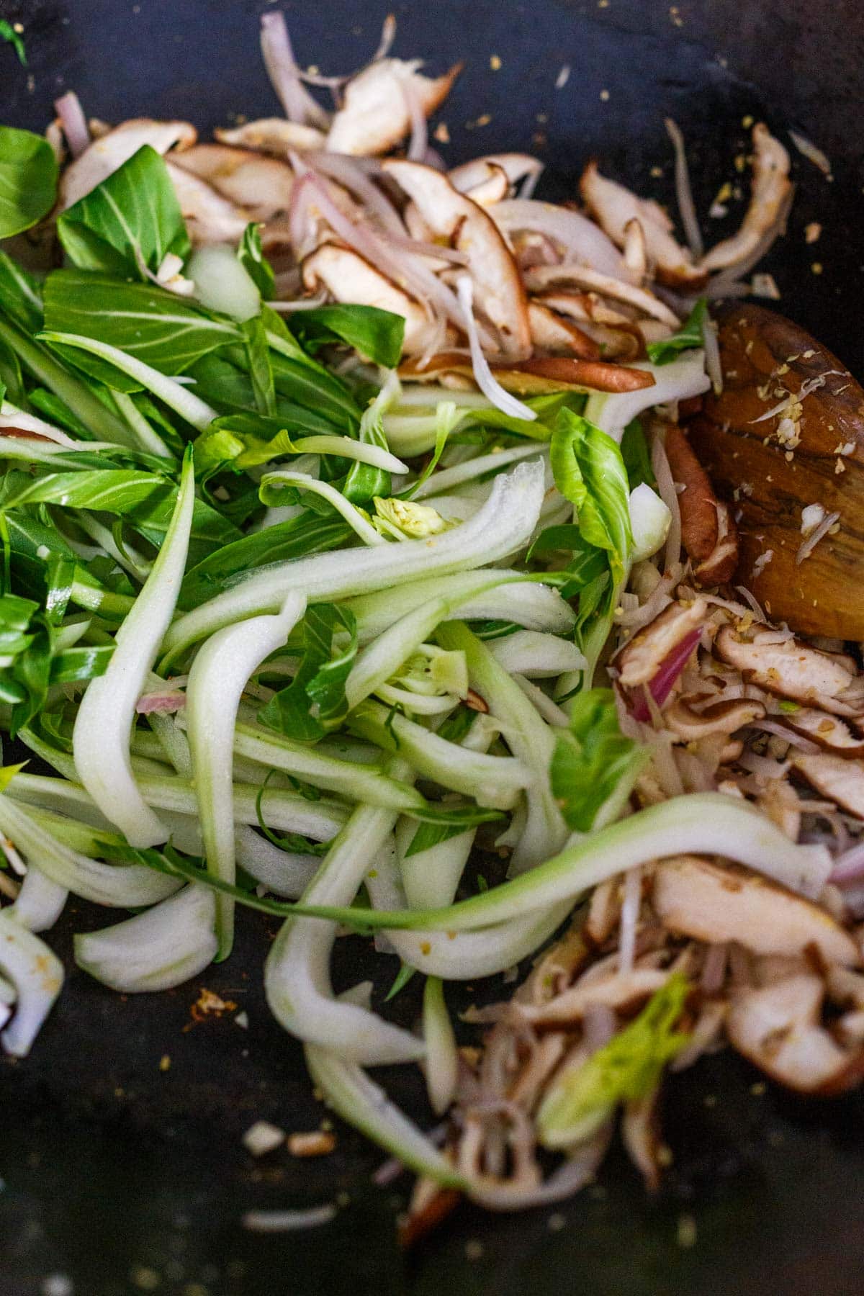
Give me the range from the camera to the thin white vegetable strip at <632, 850>.
Options: 36.1 cm | 22.4 cm
-> 22.4 cm
Is the gap between the camera and the sliced bok choy at <127, 685> smaller than 32 cm?
Options: Yes | No
-> Yes
Depth of point <662, 720> from the viewer?
Options: 24.9 cm | 14.9 cm | 41.5 cm
-> 24.9 cm
What's the camera's distance to point <686, 615>?
Options: 108.2 cm | 12.1 cm | 52.2 cm | 25.1 cm
-> 25.1 cm
Give the depth of the mushroom cap slice at <536, 375> relative to the camera.
Options: 9.8 cm | 47.8 cm | 28.2 cm | 16.6 cm
-> 28.2 cm
What distance is the sliced shiitake mushroom at <473, 245> from the camera at?
Options: 14.3 cm | 6.9 cm | 29.6 cm
-> 29.6 cm
From this vantage point, how far off is point <765, 127>?
Options: 31.4 cm | 140.9 cm | 14.8 cm | 66.5 cm
-> 31.4 cm
From where this photo was taken, how far away is point <825, 93>?
Options: 11.8 cm | 30.4 cm | 48.8 cm | 18.9 cm
-> 30.4 cm
